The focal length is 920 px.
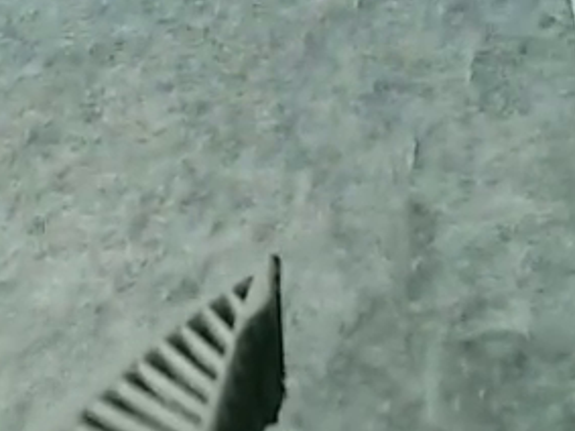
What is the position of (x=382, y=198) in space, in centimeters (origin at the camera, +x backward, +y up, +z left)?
(-21.4, 0.4, -2.2)

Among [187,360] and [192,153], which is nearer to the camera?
[187,360]

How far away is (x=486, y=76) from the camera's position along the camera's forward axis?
8.77 inches

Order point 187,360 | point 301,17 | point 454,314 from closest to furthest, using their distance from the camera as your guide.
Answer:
point 187,360 < point 454,314 < point 301,17

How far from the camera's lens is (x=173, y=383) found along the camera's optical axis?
0.337ft

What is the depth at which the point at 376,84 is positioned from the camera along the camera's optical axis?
9.10 inches

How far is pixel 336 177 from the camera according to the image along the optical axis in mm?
220

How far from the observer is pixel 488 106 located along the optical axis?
218mm

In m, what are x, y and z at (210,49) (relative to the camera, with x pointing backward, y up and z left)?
(-0.253, 0.046, 0.021)

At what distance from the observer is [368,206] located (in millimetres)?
214

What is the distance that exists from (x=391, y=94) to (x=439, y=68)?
0.014m

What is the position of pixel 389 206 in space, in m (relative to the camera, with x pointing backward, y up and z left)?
(-0.212, 0.002, -0.024)

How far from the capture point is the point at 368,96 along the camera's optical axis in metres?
0.230

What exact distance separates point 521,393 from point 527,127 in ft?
0.210

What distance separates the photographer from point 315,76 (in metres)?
0.238

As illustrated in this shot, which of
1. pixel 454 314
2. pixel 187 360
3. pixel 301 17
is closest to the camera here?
pixel 187 360

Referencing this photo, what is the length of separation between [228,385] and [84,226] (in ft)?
0.454

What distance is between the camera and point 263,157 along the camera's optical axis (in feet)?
0.754

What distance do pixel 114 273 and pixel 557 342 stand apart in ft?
0.339

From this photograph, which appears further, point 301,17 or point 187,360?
point 301,17
